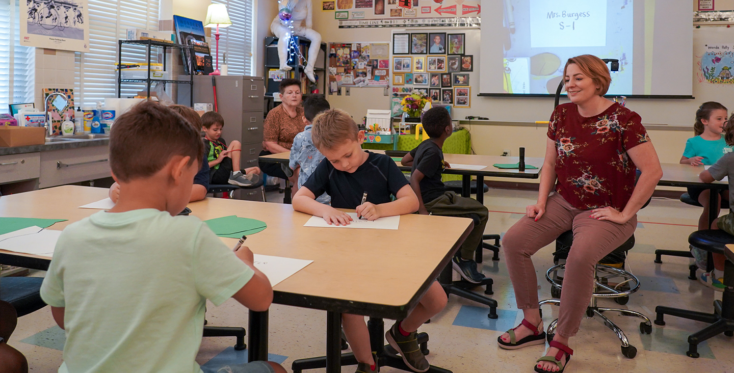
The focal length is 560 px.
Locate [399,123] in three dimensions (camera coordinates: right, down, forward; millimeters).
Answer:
(369, -712, 6250)

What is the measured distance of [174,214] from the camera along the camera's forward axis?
983 mm

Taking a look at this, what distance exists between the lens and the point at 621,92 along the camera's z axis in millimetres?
6109

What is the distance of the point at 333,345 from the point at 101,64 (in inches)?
155

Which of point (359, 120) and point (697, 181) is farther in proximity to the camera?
point (359, 120)

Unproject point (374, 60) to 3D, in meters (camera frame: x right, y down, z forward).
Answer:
(0.10, -1.59, 7.00)

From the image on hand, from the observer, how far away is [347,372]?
6.74 feet

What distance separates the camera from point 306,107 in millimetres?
3502

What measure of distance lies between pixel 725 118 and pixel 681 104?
274 cm

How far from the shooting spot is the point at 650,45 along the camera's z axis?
5.90 m

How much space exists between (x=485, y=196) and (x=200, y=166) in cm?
533

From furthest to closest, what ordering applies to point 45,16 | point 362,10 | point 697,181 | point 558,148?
1. point 362,10
2. point 45,16
3. point 697,181
4. point 558,148

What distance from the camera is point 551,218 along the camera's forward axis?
2.32m

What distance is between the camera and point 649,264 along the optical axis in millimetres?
3533

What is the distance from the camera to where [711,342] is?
7.81 ft

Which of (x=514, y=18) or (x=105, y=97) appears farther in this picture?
(x=514, y=18)

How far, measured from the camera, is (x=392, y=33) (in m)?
6.89

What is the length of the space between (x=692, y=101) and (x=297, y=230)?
5.70 meters

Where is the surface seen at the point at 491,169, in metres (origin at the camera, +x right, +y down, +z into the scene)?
(0.71, -0.09, 3.17)

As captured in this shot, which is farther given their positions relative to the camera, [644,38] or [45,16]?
[644,38]

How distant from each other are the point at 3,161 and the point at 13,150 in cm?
7

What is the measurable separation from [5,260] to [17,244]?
0.21 feet

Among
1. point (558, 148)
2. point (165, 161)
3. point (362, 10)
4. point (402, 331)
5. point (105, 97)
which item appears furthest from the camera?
point (362, 10)
